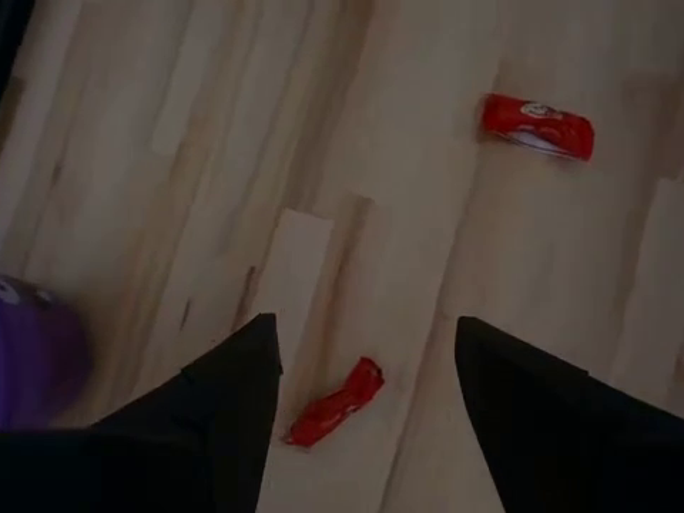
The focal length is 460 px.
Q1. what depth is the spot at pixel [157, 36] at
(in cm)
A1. 37.5 cm from the camera.

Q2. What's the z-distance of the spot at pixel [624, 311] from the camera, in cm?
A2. That's 35.2 cm.

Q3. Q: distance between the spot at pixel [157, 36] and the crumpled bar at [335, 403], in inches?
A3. Somewhere around 12.8 in.

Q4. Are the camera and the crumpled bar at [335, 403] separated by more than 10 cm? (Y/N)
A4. Y

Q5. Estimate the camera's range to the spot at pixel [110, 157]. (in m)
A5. 0.366 m from the camera.

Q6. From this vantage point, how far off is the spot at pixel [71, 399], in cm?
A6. Approximately 32.7 cm.

